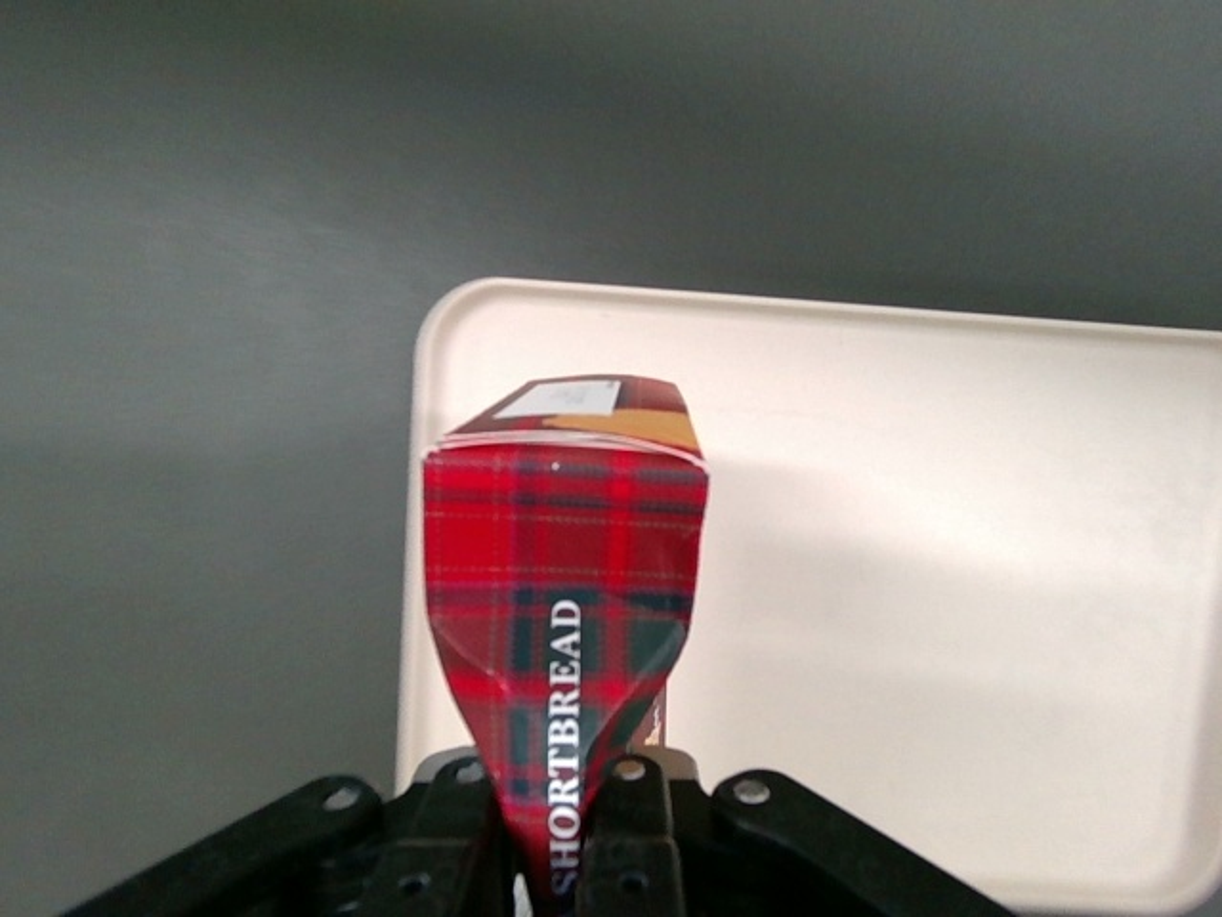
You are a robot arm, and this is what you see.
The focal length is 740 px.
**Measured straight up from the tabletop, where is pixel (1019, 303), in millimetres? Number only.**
0

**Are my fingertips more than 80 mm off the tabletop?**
yep

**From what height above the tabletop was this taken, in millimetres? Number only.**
333

